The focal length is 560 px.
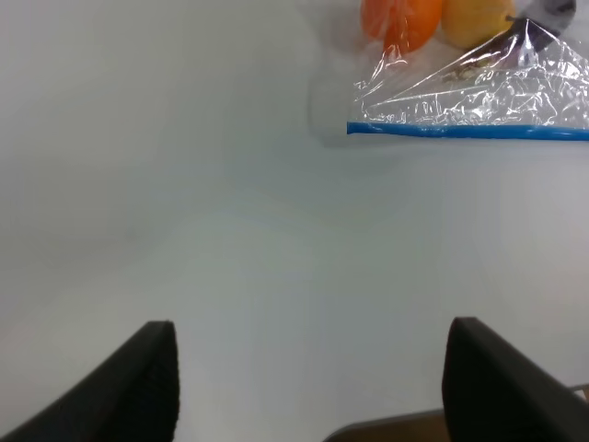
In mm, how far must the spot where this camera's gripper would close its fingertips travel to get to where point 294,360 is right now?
267

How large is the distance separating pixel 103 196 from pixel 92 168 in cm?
3.0

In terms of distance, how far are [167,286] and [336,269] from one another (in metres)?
0.126

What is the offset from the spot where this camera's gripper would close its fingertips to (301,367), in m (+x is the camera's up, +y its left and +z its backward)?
(-0.067, 0.002, -0.257)

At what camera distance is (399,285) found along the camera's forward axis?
0.429 m

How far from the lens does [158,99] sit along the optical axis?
1.667 ft

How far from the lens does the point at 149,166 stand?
46.4cm

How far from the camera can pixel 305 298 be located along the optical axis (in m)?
0.412

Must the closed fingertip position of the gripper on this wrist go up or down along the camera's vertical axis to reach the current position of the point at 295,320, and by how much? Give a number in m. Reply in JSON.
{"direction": "down", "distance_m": 0.039}

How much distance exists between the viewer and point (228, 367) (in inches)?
14.74

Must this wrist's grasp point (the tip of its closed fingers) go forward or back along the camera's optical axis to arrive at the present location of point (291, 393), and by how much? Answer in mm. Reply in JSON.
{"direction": "forward", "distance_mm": 246}

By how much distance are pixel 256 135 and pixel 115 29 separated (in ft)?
0.622

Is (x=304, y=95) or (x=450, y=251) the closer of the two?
(x=450, y=251)

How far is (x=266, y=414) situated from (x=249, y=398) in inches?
0.59

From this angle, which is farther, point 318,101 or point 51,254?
point 318,101

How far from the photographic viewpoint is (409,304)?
0.420 metres

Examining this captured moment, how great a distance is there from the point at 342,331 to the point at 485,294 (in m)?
0.120

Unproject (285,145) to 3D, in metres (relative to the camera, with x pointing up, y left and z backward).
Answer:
(0.071, 0.012, -0.497)

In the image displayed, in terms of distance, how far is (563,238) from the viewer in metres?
0.475

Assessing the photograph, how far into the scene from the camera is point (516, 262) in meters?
0.454

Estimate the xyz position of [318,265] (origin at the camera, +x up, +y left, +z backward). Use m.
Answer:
(-0.032, -0.015, -0.430)

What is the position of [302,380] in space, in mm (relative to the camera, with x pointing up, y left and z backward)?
(-105, -2, -376)

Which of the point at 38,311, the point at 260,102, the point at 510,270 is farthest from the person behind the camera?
the point at 260,102

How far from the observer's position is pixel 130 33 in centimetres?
55.3

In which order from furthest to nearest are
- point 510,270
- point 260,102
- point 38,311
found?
point 260,102 > point 510,270 > point 38,311

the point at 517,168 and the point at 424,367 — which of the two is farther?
the point at 517,168

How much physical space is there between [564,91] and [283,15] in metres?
0.299
